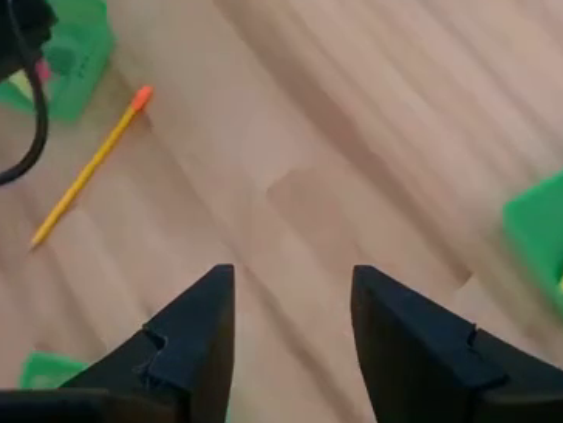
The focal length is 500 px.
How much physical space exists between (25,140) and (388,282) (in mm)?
442

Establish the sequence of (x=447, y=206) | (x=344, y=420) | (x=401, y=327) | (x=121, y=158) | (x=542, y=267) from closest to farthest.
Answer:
1. (x=401, y=327)
2. (x=542, y=267)
3. (x=344, y=420)
4. (x=447, y=206)
5. (x=121, y=158)

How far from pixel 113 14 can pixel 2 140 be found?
15.9 cm

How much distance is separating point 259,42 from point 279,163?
0.12 meters

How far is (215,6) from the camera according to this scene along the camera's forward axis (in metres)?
0.46

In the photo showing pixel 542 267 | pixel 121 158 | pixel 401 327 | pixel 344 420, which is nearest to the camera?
pixel 401 327

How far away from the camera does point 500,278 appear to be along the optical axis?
0.39 m

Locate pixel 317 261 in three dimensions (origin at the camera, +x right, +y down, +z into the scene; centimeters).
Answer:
(2.8, 4.0, 40.7)

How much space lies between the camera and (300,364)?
392 mm

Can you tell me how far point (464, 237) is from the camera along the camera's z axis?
15.82 inches

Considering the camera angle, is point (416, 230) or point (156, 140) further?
point (156, 140)

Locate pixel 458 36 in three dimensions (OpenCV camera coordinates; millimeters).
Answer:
(151, -150, 435)

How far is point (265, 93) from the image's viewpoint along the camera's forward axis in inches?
17.25

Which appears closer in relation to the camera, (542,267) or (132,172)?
(542,267)

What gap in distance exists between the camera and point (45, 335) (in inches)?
16.18

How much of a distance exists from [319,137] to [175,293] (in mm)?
177

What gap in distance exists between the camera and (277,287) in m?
0.41

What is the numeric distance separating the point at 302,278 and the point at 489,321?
144mm

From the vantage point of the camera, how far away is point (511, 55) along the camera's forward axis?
428mm

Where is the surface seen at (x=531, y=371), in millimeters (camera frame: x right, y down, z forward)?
(31, 20, 65)

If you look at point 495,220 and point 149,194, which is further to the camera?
point 149,194

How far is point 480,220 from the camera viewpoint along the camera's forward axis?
403 millimetres

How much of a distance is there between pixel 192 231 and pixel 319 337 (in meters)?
0.13
